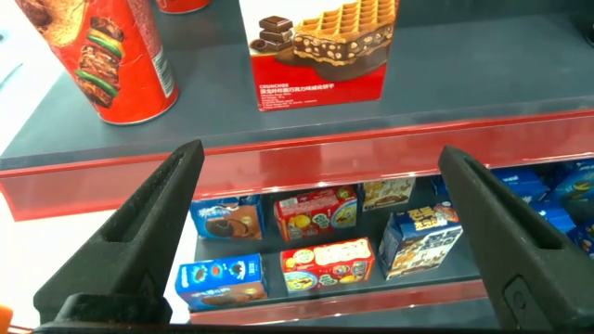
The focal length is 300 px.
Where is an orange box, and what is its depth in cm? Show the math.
Position in the image: (322, 265)
Opposite edges: (283, 272), (374, 257)
Span in the image = sqrt((374 - 283)**2 + (272 - 257)**2) = 92 px
Actual span ~ 14.0 cm
Depth = focal length * actual span / span in the image = 300 * 14.0 / 92 = 45.7 cm
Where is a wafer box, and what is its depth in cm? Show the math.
Position in the image: (320, 41)
Opposite edges: (251, 55), (387, 55)
Span in the image = 387 - 251 = 136 px
Actual span ~ 8.9 cm
Depth = focal length * actual span / span in the image = 300 * 8.9 / 136 = 19.6 cm
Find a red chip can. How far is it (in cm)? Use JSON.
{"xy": [99, 33], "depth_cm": 18.1}
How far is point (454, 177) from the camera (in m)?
0.114
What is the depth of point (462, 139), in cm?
21.6
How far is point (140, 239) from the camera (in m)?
0.079
